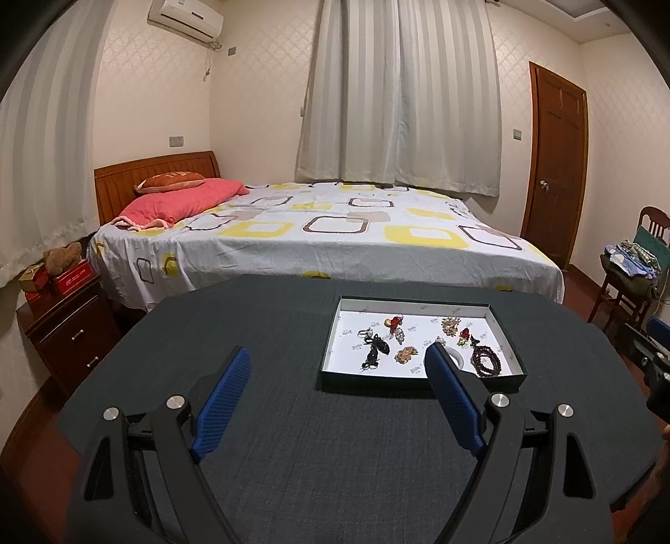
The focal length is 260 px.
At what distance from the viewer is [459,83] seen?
1.389 metres

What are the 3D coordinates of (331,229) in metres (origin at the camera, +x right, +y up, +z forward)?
(-0.022, 0.169, 0.835)

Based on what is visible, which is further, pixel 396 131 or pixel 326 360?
pixel 396 131

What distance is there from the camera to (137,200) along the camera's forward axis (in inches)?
41.91

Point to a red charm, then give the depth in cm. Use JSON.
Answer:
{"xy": [392, 323], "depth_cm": 48.5}

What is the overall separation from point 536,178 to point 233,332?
8.191 ft

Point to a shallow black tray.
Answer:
(421,382)

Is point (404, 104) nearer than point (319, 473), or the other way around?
point (319, 473)

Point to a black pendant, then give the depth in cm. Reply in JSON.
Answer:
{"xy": [374, 352], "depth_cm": 41.0}

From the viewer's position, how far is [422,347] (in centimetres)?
42.7

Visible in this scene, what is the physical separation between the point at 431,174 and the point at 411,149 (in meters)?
0.253

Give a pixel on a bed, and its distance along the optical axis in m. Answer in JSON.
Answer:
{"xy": [318, 234], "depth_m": 0.783}

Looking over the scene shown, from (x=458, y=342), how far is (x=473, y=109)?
1.986 meters

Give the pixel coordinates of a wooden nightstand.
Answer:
(67,327)

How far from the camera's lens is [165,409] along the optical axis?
0.206ft

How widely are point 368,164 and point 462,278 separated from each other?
1.463 meters

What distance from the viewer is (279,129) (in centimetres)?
183.8

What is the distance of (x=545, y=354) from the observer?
379 mm

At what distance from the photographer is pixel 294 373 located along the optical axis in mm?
378

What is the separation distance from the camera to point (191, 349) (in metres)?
0.409

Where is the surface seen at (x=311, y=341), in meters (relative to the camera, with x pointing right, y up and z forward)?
(-0.049, -0.109, 0.453)

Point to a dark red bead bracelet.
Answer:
(486, 362)

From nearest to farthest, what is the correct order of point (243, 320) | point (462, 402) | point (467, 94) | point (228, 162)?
point (462, 402), point (243, 320), point (467, 94), point (228, 162)
